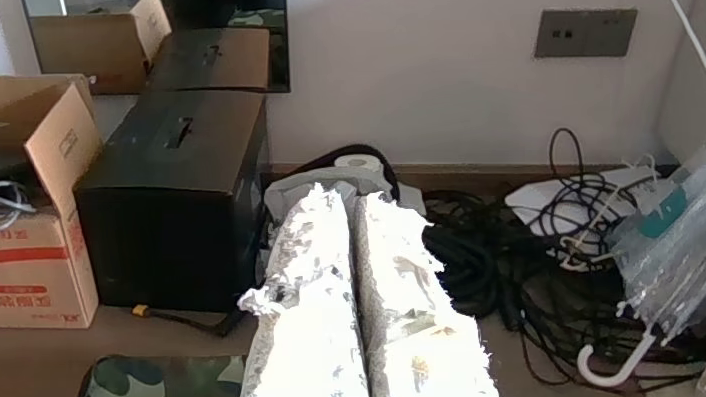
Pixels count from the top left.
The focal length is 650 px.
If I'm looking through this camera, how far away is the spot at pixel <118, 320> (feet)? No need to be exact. Its depth is about 4 ft.
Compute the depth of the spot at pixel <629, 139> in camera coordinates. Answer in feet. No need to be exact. It's about 5 ft away.
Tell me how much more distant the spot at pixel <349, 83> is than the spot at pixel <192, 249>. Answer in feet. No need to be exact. That's about 1 ft.
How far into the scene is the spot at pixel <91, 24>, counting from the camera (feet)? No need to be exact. The spot at pixel <91, 24> sits about 4 ft away.
